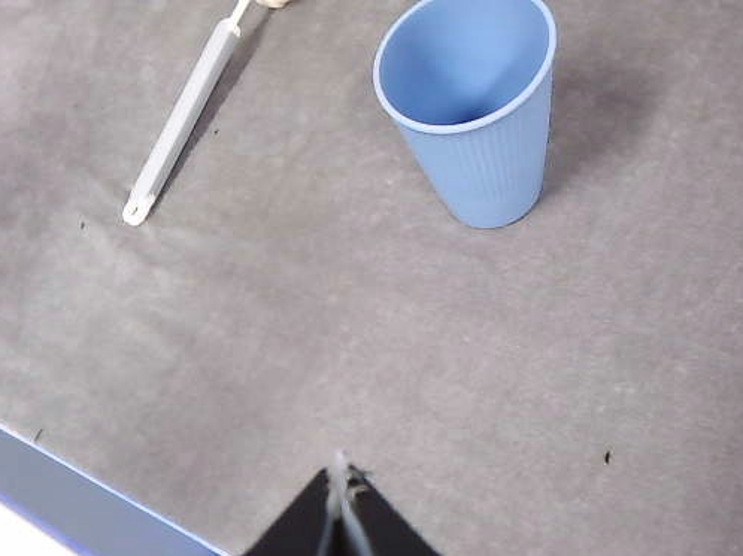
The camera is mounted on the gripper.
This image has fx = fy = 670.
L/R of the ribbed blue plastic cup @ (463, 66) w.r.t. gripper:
right
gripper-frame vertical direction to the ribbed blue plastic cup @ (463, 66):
up
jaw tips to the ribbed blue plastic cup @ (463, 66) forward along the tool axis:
27 centimeters
